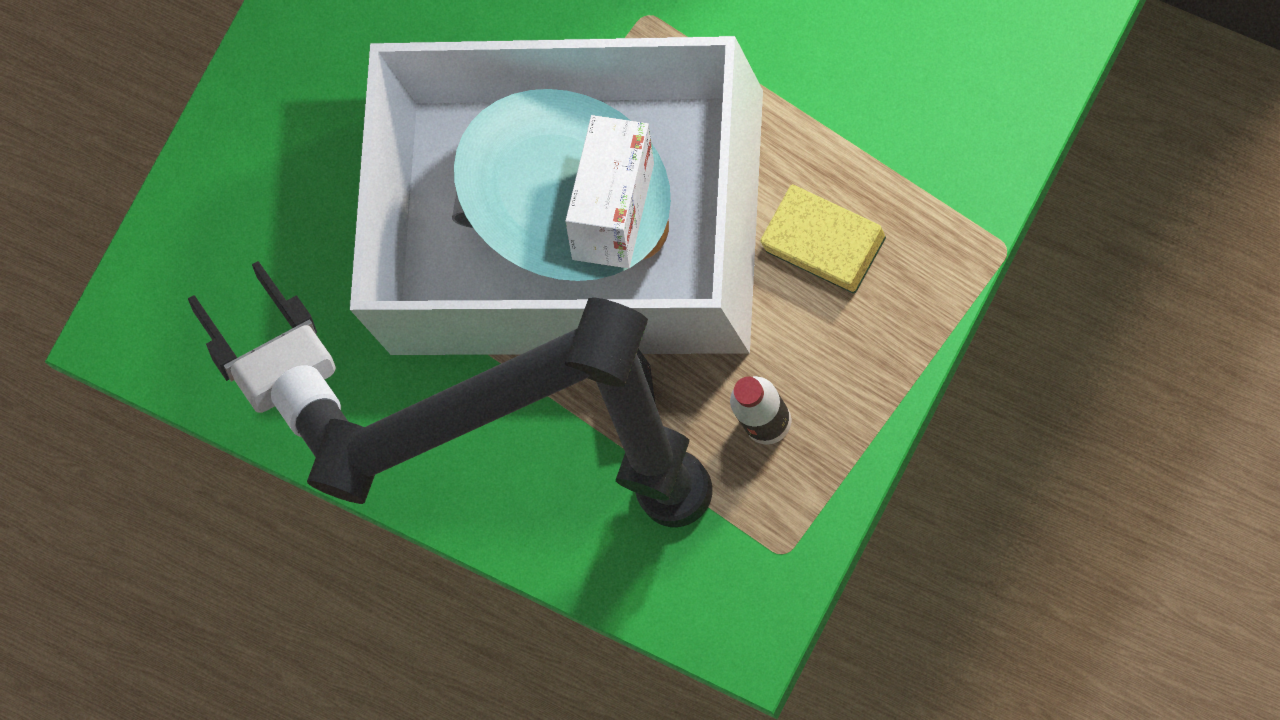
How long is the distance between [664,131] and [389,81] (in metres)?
0.307

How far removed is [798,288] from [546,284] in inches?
10.98

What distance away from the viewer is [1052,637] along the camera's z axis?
550.8cm

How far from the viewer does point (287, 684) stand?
569.6cm

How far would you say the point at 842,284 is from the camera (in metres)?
4.700

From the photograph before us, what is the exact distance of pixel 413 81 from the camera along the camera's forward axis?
4810mm

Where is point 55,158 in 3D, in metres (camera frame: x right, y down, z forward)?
(-0.796, -0.275, 5.976)

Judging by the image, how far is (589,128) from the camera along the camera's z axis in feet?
15.151

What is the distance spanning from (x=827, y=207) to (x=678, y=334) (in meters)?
0.215

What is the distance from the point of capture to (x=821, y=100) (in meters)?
4.788

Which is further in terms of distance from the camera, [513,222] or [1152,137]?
[1152,137]

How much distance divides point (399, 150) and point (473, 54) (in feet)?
0.523

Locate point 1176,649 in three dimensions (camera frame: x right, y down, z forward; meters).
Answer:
(0.669, 0.361, 5.472)

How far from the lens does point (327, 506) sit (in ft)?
18.878

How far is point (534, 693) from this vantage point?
18.454 ft

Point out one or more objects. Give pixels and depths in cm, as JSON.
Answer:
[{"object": "bottle", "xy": [760, 410], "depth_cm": 459.8}, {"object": "box", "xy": [610, 191], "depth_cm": 458.2}]

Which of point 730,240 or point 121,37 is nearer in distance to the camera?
point 730,240

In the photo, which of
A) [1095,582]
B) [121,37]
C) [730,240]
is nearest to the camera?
[730,240]
